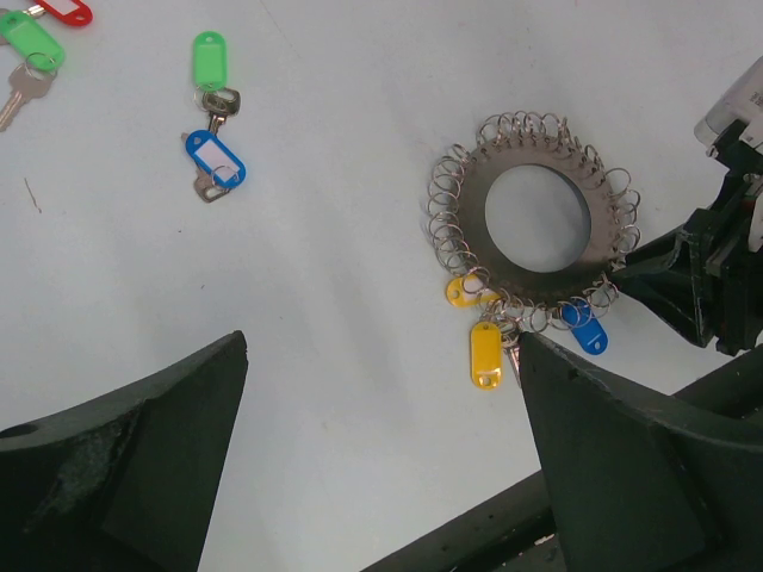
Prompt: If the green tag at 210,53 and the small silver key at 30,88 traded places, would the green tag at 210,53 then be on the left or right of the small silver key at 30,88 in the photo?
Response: Left

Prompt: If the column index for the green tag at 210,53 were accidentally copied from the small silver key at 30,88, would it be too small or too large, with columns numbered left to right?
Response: Too small

